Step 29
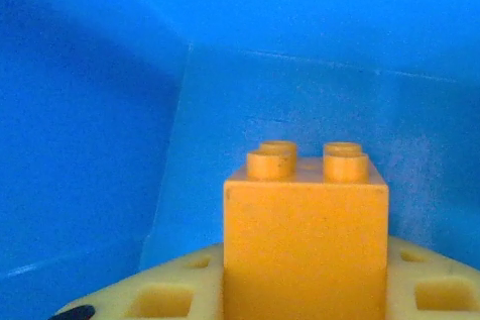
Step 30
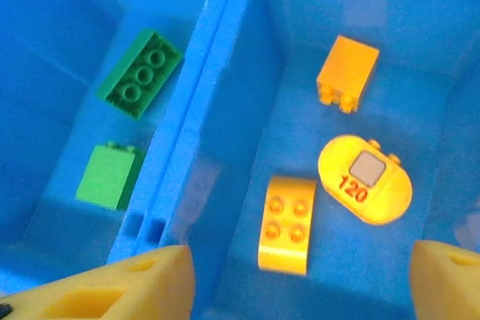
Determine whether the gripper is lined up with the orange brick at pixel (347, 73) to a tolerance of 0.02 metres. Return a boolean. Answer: false
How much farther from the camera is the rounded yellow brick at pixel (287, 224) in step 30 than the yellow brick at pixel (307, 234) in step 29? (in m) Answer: 0.179 metres
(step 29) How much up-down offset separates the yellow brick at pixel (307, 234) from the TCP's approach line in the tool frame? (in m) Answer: 0.020 metres up
